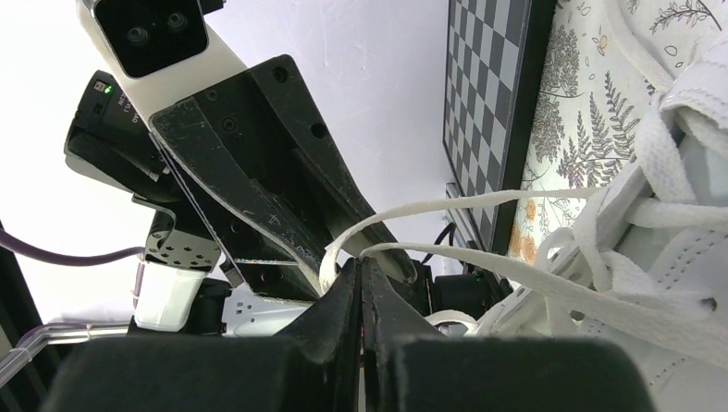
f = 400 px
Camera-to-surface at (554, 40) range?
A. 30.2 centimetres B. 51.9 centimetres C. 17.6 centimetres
A. 30.2 centimetres
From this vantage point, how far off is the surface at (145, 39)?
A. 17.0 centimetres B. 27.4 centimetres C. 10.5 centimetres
A. 17.0 centimetres
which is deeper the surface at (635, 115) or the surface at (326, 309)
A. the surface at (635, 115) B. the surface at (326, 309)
A. the surface at (635, 115)
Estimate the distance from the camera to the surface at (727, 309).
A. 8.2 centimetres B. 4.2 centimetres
A. 8.2 centimetres
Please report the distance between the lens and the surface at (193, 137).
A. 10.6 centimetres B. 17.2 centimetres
B. 17.2 centimetres
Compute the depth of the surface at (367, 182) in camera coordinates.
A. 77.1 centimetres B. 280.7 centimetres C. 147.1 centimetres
A. 77.1 centimetres
